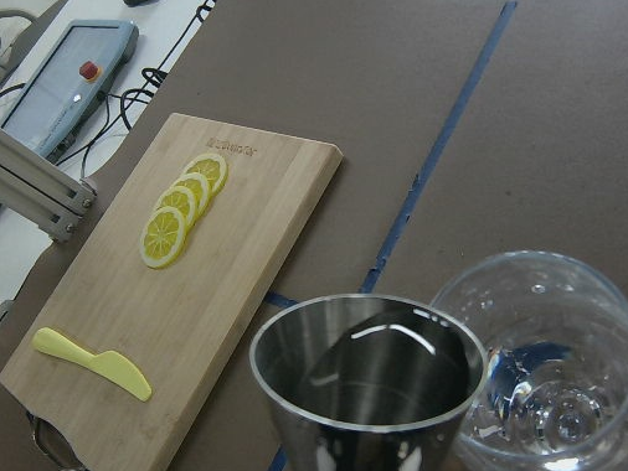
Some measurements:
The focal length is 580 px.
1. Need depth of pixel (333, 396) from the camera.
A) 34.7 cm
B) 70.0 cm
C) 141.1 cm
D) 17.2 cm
D) 17.2 cm
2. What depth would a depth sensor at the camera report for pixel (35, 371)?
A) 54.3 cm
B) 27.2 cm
A) 54.3 cm
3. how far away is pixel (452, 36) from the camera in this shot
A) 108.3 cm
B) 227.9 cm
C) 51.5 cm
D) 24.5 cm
C) 51.5 cm
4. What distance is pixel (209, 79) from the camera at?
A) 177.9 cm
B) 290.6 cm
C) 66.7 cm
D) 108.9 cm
C) 66.7 cm
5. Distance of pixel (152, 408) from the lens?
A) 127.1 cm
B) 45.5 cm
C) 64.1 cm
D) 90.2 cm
B) 45.5 cm
